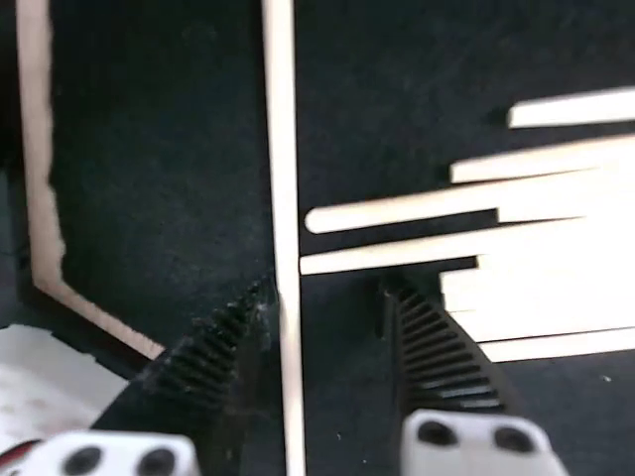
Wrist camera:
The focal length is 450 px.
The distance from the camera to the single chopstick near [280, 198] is 4.7 inches.
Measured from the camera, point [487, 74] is 4.1 inches away.
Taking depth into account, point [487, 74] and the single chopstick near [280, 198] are 2.3 inches apart.
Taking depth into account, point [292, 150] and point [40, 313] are 3.6 inches apart.
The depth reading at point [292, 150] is 4.4 inches.
